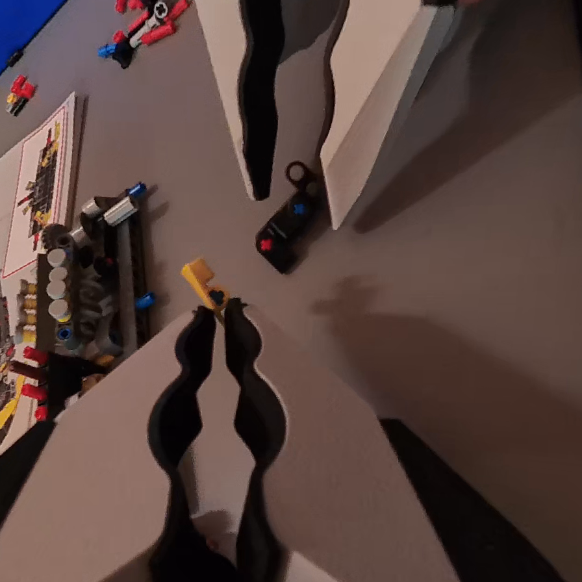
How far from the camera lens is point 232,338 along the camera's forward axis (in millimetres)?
125

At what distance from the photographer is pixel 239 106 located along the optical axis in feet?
0.561

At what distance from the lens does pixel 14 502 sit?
0.229 ft

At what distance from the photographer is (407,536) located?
7.3cm

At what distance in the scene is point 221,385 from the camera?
0.187 m

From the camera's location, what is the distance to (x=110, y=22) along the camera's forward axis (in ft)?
1.155

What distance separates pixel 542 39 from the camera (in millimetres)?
178

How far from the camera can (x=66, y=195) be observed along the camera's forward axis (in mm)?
295
